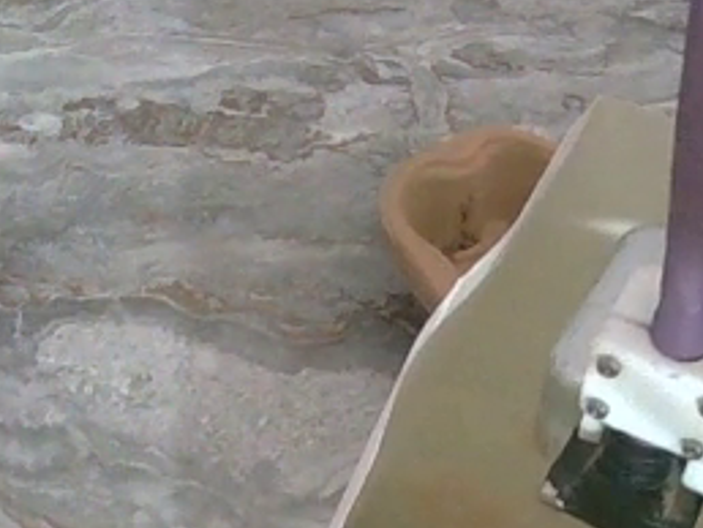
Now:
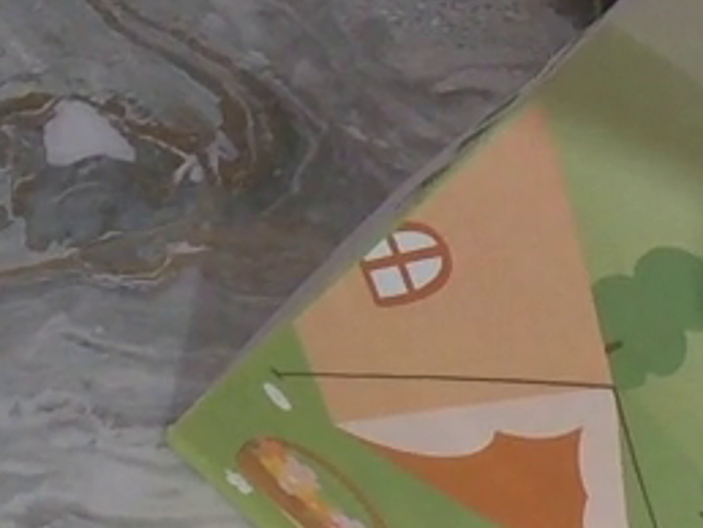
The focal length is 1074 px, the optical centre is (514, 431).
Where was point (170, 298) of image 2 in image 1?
out of view
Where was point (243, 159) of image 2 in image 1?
out of view
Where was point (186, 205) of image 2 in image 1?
out of view
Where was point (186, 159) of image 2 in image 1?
out of view
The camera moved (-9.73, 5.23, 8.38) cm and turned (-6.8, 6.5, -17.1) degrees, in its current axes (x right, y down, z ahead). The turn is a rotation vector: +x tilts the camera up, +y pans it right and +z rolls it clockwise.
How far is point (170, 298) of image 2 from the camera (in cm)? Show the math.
Same point in image 1: out of view, so can't triangulate
Estimated depth ≈ 27.6 cm
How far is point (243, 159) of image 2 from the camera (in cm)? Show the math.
Same point in image 1: out of view, so can't triangulate
Estimated depth ≈ 29.5 cm
